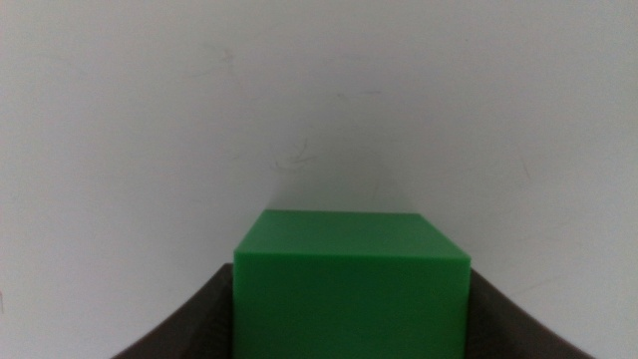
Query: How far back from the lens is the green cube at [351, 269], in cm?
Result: 9.6 centimetres
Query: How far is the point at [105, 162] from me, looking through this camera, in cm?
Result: 14.0 centimetres
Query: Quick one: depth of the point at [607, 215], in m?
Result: 0.142 metres
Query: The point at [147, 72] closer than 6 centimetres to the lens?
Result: No
